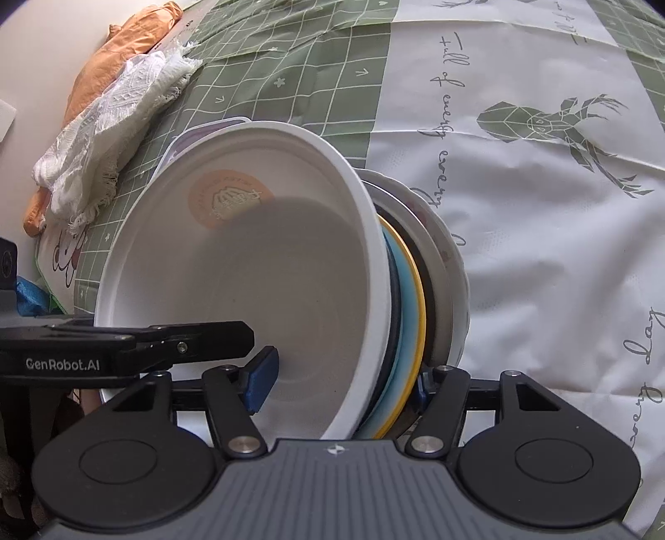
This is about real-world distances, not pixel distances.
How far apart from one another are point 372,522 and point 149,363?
0.096 metres

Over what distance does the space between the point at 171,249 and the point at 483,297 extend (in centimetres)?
18.4

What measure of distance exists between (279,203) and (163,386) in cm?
8.8

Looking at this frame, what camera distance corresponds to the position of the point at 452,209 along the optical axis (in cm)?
20.6

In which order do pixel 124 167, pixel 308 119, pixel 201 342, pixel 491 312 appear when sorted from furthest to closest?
1. pixel 124 167
2. pixel 308 119
3. pixel 491 312
4. pixel 201 342

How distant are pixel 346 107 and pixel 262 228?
197mm

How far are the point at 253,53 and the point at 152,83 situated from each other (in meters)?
0.172

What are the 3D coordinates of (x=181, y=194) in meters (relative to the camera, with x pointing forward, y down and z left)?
(0.127, -0.040, 0.072)

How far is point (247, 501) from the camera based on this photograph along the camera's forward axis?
3.9cm

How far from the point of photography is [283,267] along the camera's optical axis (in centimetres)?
14.0

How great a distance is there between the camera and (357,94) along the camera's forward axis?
26.7 centimetres

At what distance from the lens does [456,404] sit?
0.229ft

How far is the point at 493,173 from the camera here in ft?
0.656

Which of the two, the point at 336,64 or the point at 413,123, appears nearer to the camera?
the point at 413,123

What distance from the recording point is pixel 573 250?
16.5 cm

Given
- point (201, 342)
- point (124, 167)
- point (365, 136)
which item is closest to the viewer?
point (201, 342)

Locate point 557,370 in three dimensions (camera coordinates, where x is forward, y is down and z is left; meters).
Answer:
(0.152, 0.057, -0.139)

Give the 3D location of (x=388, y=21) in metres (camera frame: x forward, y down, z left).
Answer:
(0.284, -0.325, -0.066)

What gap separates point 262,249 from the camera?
0.142 metres

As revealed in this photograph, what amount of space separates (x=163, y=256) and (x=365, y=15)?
0.405m

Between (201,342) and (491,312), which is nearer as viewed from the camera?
(201,342)

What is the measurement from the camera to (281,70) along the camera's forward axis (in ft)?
1.033

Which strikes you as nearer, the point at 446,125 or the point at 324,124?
the point at 446,125
